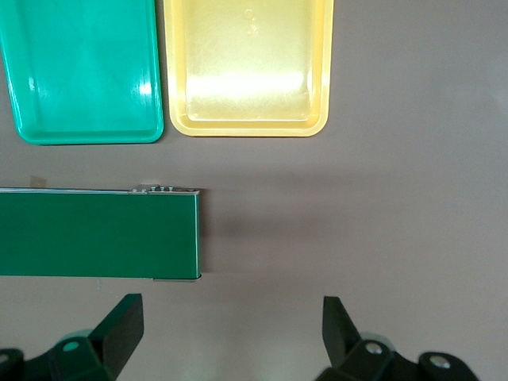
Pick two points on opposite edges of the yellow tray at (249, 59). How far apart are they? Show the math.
Real size ≈ 26.2 cm
Edges: (168, 68), (329, 68)
Size in the image = 329 - 168 = 161 px
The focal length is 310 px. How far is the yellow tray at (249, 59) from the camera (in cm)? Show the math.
Distance = focal length · real size / size in the image = 310 · 26.2 / 161 = 50.4 cm
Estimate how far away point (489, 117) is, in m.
0.539
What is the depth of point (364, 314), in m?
0.622
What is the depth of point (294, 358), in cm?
64.4
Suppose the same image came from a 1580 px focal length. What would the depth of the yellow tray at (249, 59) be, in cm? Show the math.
Distance = focal length · real size / size in the image = 1580 · 26.2 / 161 = 257.1 cm
